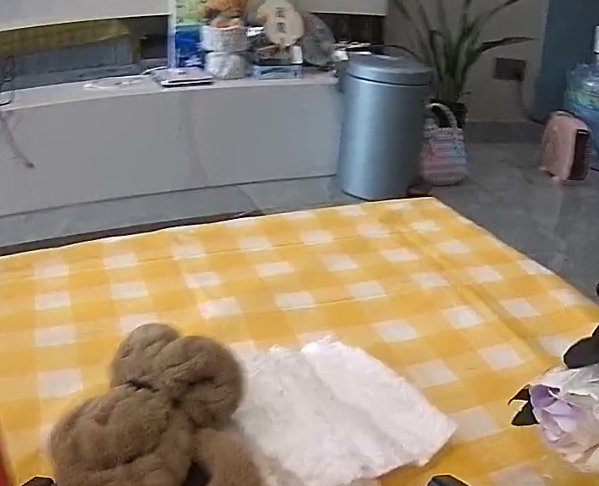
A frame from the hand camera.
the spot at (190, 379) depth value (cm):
29
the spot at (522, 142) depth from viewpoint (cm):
244
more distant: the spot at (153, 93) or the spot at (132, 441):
spot at (153, 93)
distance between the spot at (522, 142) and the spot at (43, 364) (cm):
237
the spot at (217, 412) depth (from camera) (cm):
29
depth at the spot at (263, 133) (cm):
175
